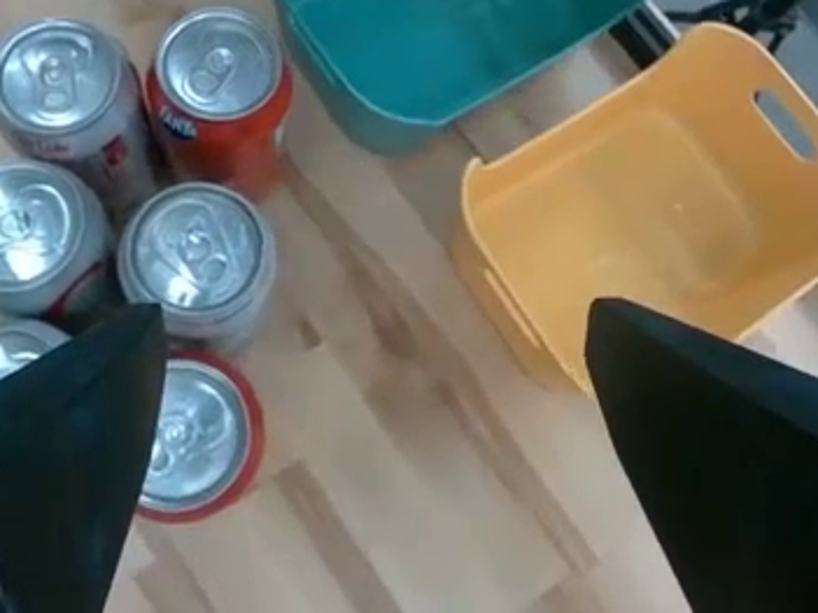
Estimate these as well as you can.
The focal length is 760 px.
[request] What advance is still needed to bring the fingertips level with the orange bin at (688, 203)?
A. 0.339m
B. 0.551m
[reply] A
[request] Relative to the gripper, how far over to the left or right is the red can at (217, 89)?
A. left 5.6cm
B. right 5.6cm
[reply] A
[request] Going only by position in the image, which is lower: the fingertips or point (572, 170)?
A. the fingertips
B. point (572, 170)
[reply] A
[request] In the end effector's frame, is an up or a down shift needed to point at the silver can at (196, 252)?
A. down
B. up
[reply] A
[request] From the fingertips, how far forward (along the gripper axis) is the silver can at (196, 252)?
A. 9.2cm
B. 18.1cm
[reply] B
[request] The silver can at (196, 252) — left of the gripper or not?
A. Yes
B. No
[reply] A
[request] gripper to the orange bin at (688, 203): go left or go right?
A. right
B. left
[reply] A
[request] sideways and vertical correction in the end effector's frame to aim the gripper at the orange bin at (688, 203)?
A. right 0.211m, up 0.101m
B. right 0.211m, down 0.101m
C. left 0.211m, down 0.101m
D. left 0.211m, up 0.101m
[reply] B
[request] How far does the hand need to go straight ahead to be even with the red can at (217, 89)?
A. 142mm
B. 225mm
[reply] B
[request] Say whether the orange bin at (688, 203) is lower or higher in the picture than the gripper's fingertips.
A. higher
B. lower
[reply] A
